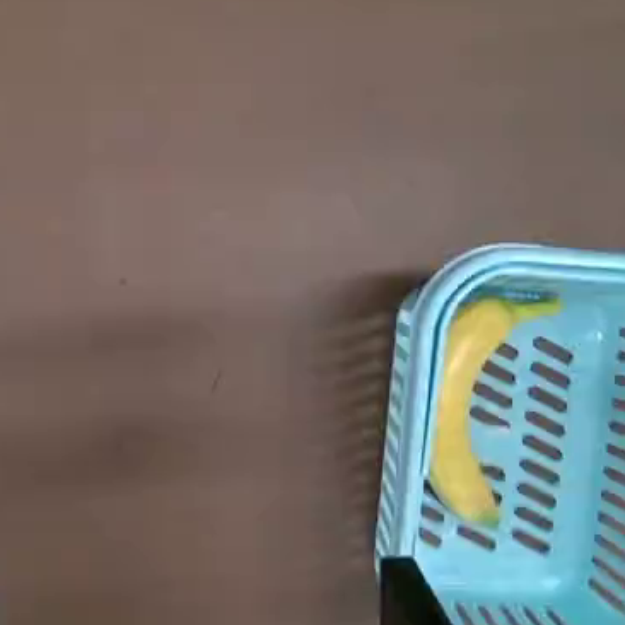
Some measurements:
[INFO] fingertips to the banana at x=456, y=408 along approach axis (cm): 30
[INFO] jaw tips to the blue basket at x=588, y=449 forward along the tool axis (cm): 33
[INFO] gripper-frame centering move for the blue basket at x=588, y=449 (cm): right: 27, down: 7
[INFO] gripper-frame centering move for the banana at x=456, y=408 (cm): right: 17, down: 3
